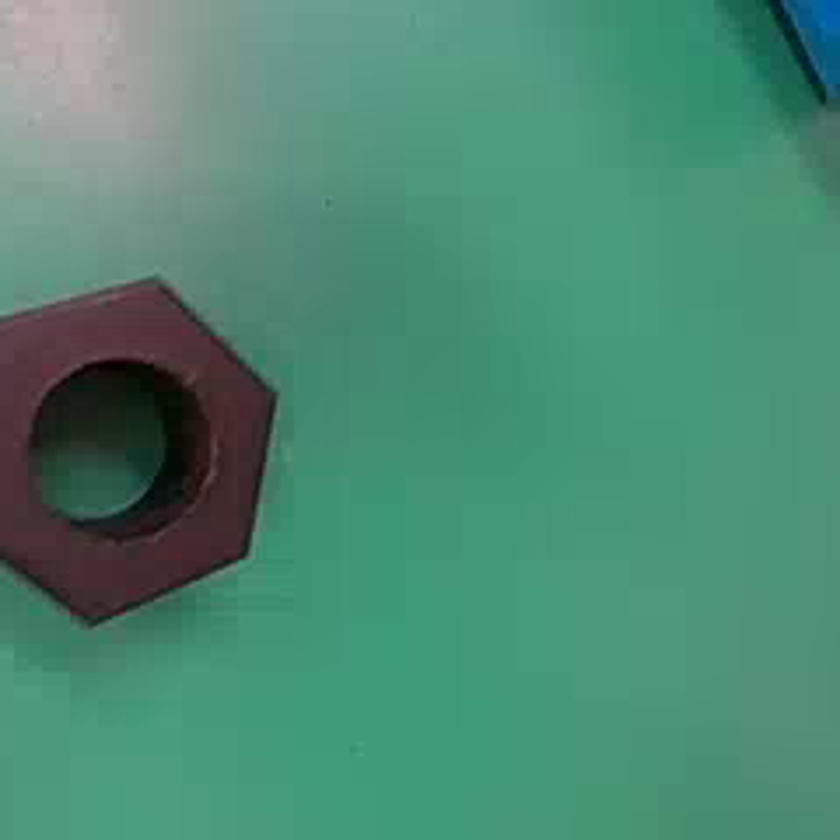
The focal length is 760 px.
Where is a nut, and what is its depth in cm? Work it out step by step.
Location: (113, 561)
Opposite edges: (80, 616), (138, 285)
Span in the image = sqrt((138 - 80)^2 + (616 - 285)^2) = 336 px
Real span: about 9.2 cm
Depth = focal length * real span / span in the image = 760 * 9.2 / 336 = 20.8 cm
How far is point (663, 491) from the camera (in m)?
0.376
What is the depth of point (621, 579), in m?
0.363
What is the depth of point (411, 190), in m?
0.309
